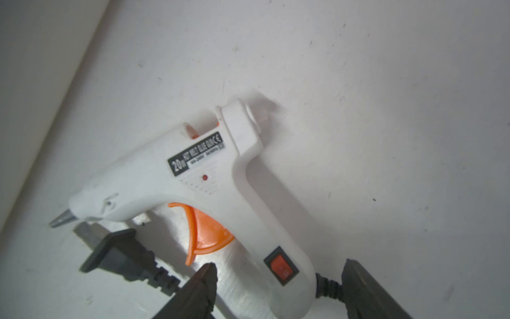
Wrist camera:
1. Sweeping your eyes left to right across the picture, which one do you see second, the red rocker switch at (282, 266) or the barrel label at (195, 154)?
A) the barrel label
B) the red rocker switch
B) the red rocker switch
2. For a person standing opposite the camera and facing it, which side of the red rocker switch at (282, 266) is the barrel label at (195, 154) on from their point of view, left or right?
A) right
B) left
A) right
3. Working up from the photo's lower edge, would the red rocker switch at (282, 266) be met sooner than the barrel label at (195, 154)?
A) no
B) yes
B) yes
